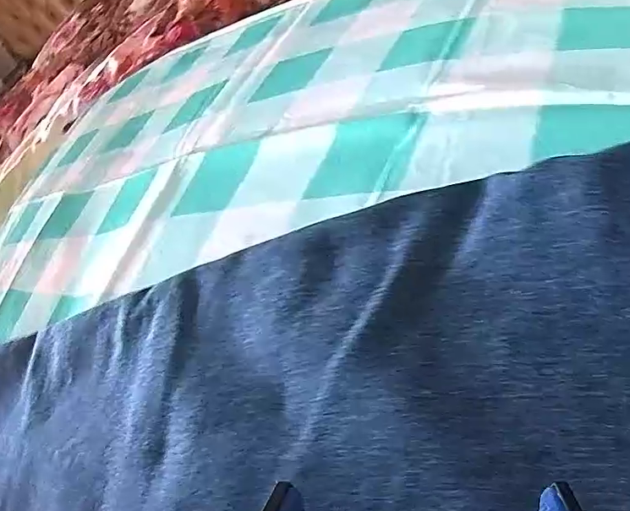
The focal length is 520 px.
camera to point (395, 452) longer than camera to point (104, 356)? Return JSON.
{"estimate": false}
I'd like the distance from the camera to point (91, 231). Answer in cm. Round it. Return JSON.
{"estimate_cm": 42}
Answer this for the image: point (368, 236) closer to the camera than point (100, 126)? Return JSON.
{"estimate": true}
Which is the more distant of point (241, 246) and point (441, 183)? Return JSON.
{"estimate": "point (241, 246)"}
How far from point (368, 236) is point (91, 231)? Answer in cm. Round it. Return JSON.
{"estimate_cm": 30}
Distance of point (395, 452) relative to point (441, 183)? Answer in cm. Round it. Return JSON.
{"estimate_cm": 12}
